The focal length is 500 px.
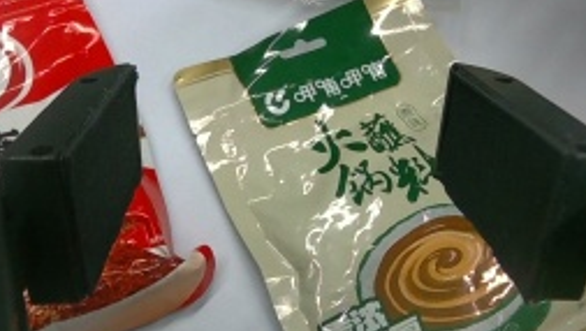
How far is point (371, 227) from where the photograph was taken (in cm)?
19.4

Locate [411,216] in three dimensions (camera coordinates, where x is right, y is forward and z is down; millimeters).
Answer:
(44, 196, 19)

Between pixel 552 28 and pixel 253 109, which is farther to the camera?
pixel 552 28

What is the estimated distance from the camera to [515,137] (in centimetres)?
8.8

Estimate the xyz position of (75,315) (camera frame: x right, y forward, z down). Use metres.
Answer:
(-0.069, 0.160, 0.048)

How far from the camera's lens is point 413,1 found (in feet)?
0.843

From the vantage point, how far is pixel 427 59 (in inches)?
9.77

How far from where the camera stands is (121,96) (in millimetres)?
97

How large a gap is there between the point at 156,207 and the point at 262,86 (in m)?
0.077

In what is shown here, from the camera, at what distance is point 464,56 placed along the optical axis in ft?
0.892

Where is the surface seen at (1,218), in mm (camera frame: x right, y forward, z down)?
(-42, 70, 8)

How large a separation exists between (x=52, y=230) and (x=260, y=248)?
0.406 feet

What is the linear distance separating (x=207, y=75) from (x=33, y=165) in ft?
0.560

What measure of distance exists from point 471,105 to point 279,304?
11.4 cm

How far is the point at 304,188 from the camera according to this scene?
21.1 centimetres

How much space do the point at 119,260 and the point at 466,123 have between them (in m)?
0.123

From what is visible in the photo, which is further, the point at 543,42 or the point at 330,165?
the point at 543,42

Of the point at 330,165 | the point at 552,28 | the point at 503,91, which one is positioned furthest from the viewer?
the point at 552,28

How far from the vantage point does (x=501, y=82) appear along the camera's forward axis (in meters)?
0.100

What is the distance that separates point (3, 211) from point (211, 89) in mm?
169

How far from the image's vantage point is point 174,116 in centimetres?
22.8

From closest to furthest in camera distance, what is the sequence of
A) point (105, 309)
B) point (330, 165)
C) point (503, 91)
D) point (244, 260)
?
point (503, 91), point (105, 309), point (244, 260), point (330, 165)
